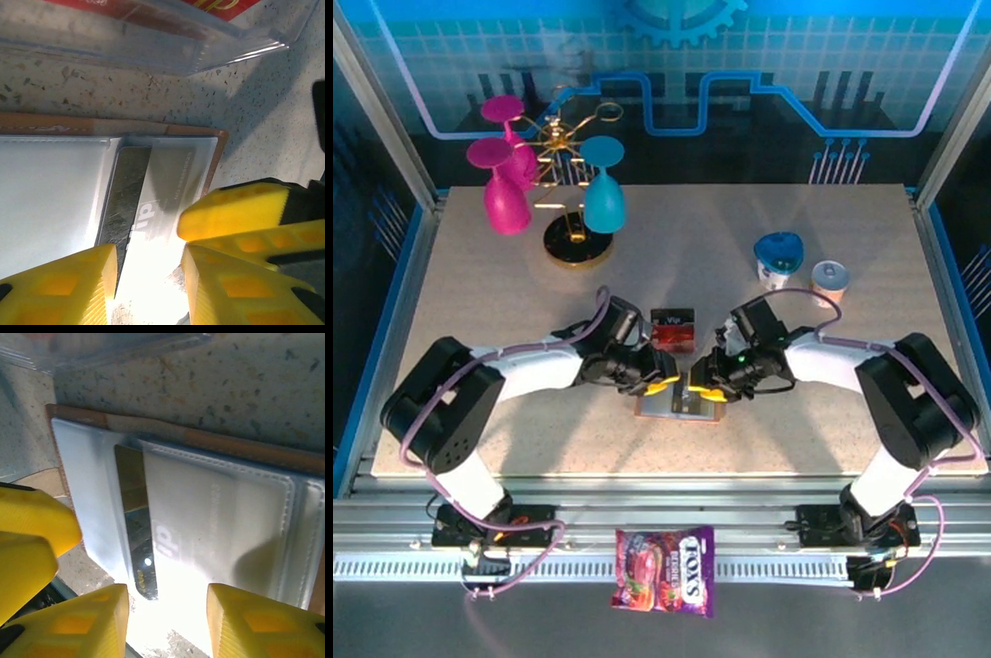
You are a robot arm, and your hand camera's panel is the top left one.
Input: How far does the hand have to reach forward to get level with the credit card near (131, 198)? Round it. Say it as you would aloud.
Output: Four centimetres.
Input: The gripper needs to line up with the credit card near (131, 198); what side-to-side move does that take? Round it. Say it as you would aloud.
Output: Left by one centimetre.
